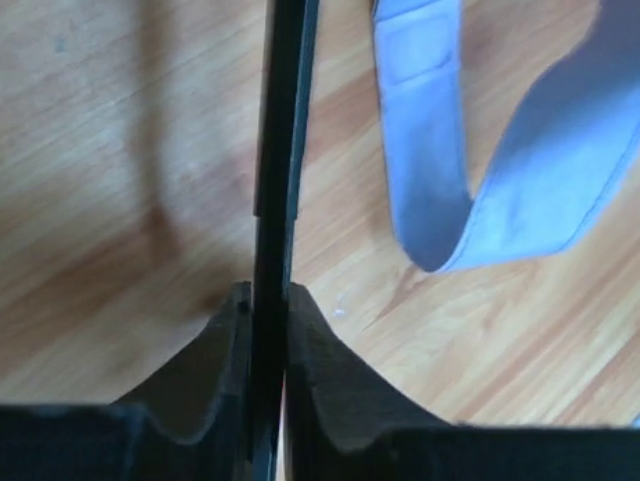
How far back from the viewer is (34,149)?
11.0cm

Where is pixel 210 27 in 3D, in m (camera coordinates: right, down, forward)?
(-0.023, -0.045, 0.125)

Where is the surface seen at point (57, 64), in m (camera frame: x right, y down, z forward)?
(-0.049, -0.033, 0.108)

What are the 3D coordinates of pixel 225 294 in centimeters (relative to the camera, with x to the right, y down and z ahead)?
(-2.4, 1.3, 14.9)

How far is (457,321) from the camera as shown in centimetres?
21.6

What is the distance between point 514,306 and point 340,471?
0.195 metres

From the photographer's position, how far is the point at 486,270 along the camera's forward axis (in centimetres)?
21.7

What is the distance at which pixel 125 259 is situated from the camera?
130mm

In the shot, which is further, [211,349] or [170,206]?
[170,206]

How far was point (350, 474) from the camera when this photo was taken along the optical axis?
5.0cm

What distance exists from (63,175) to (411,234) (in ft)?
0.335

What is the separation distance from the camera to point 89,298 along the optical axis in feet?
0.417

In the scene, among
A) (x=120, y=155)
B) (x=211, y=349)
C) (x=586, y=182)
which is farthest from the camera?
(x=586, y=182)

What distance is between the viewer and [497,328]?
234mm

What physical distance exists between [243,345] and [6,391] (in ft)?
0.179

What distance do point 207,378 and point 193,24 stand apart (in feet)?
0.244

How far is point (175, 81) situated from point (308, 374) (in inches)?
2.70

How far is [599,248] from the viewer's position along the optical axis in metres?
0.263

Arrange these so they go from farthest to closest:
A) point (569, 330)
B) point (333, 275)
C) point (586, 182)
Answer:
1. point (569, 330)
2. point (333, 275)
3. point (586, 182)

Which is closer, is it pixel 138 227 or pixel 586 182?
pixel 138 227

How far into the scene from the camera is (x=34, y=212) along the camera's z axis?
0.114m

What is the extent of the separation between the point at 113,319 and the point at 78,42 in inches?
2.36

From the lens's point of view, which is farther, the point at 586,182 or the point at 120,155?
the point at 586,182
